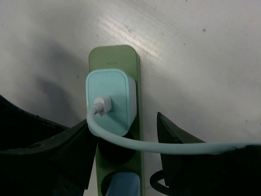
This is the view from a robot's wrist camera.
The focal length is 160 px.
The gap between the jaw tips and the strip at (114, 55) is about 58 mm.
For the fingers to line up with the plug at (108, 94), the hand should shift 10 mm to the left.
